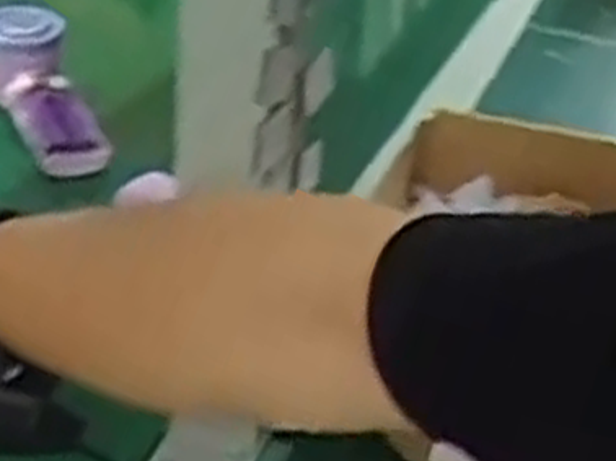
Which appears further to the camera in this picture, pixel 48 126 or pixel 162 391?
pixel 48 126

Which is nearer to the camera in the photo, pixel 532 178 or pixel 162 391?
pixel 162 391

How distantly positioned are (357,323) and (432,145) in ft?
1.216

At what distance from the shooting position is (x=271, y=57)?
0.471 meters

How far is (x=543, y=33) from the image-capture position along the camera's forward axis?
1.119 meters

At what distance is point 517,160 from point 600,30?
473 mm

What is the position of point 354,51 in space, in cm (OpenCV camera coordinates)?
(10.6, -40.7, 284.4)

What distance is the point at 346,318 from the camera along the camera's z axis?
0.377 metres

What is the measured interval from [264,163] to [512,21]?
954 mm

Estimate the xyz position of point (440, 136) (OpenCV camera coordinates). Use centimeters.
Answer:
(7.8, -5.6, 73.1)

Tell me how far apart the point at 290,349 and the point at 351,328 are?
20 mm

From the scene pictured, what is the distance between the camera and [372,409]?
1.265 feet

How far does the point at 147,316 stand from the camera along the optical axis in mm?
409

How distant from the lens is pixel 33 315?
0.452 meters

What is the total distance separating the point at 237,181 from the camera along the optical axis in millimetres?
483

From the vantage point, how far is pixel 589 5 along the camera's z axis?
1.199m

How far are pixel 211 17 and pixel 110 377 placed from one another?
0.133 m

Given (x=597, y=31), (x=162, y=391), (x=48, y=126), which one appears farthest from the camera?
(x=597, y=31)

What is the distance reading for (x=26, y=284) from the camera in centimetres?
43.8

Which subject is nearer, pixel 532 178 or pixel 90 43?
pixel 532 178

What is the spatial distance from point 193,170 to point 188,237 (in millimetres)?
107

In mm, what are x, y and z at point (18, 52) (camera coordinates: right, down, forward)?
(-195, -120, 870)

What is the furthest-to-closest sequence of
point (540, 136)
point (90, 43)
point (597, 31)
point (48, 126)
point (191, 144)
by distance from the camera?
point (90, 43), point (597, 31), point (48, 126), point (540, 136), point (191, 144)
